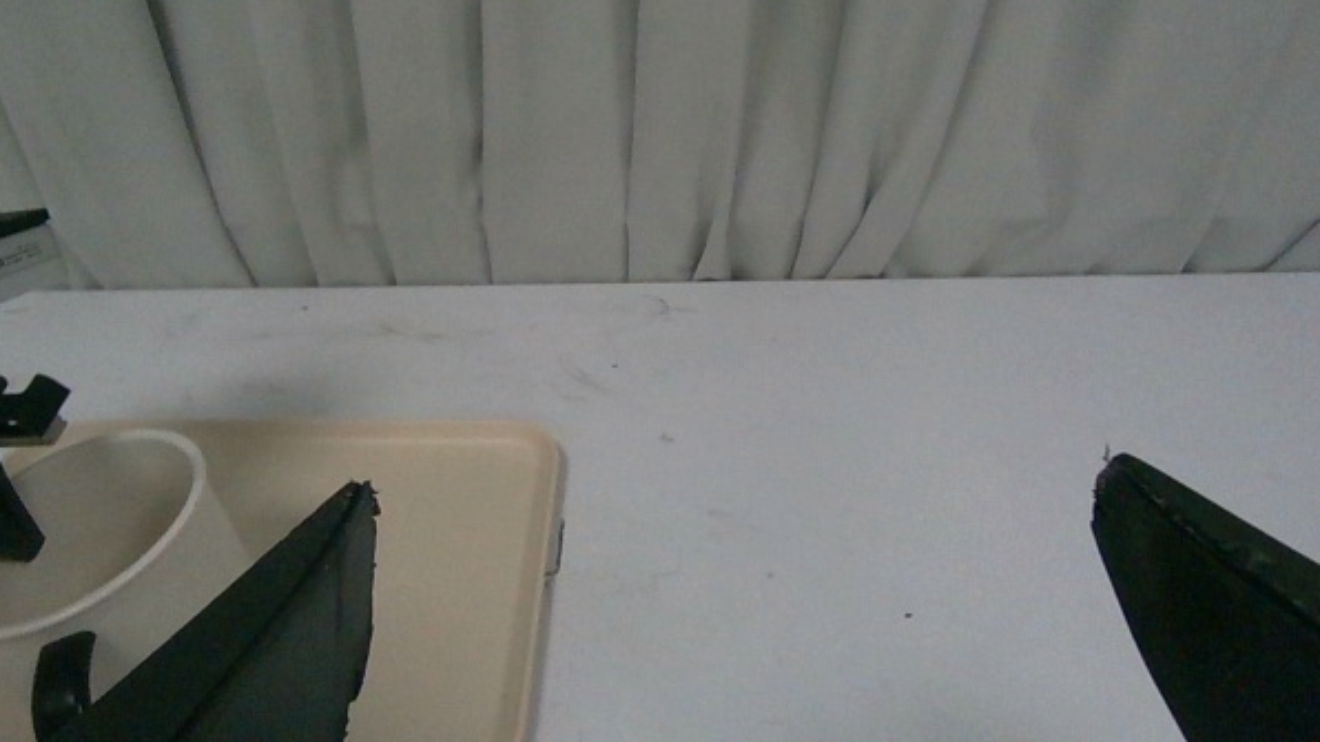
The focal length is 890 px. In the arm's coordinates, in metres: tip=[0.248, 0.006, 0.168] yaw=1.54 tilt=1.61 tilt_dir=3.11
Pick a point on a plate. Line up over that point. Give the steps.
Plate: at (450, 603)
Where the gripper would land: below the picture
Offset right in the picture ≈ -0.095 m
Offset up in the picture ≈ 0.212 m
Picture right, in the arm's axes = (cos(yaw), sin(yaw)) = (cos(1.54), sin(1.54)) = (0.031, 1.000)
Picture up, in the arm's axes = (-sin(yaw), cos(yaw)) = (-1.000, 0.031)
Move = offset right × picture right + offset up × picture up = -0.095 × (0.031, 1.000) + 0.212 × (-1.000, 0.031) = (-0.215, -0.088) m
Goal = tip + move = (0.248, 0.006) + (-0.215, -0.088) = (0.033, -0.082) m
Length of the move = √((-0.215)² + (-0.088)²) = 0.232 m
Lined up already (within 0.02 m)? 0.232 ≥ 0.02, so no
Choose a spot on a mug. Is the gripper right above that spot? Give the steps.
Mug: at (129, 514)
Where the gripper would land: below the picture
Offset right in the picture ≈ -0.209 m
Offset up in the picture ≈ 0.187 m
Picture right, in the arm's axes = (cos(yaw), sin(yaw)) = (cos(1.54), sin(1.54)) = (0.031, 1.000)
Picture up, in the arm's axes = (-sin(yaw), cos(yaw)) = (-1.000, 0.031)
Move = offset right × picture right + offset up × picture up = -0.209 × (0.031, 1.000) + 0.187 × (-1.000, 0.031) = (-0.193, -0.203) m
Goal = tip + move = (0.248, 0.006) + (-0.193, -0.203) = (0.055, -0.197) m
Length of the move = √((-0.193)² + (-0.203)²) = 0.280 m
Lined up (within 0.02 m)? 0.280 ≥ 0.02, so no
